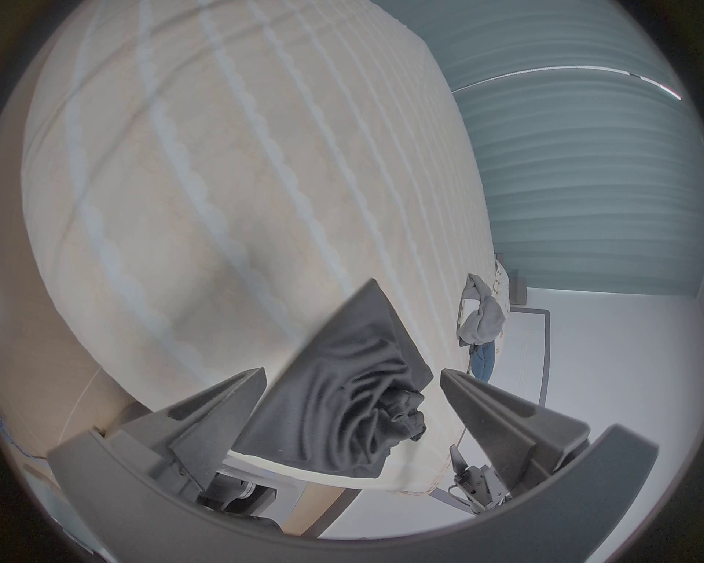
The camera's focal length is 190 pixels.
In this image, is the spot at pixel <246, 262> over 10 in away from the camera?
Nope.
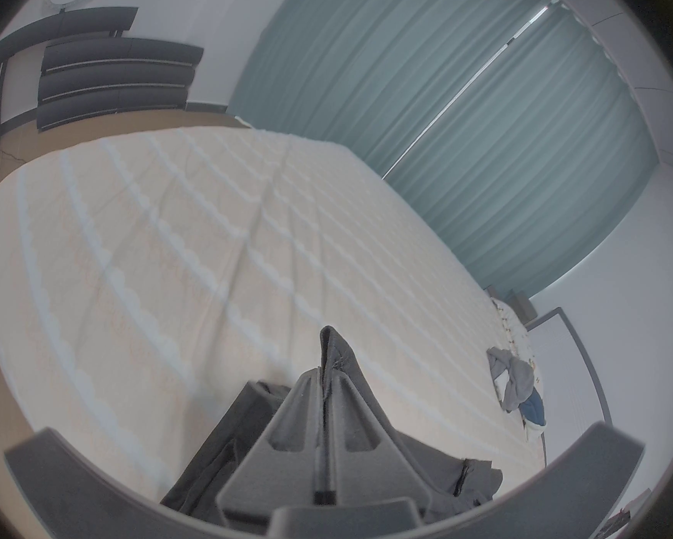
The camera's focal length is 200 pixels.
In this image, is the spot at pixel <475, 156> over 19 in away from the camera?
Yep.
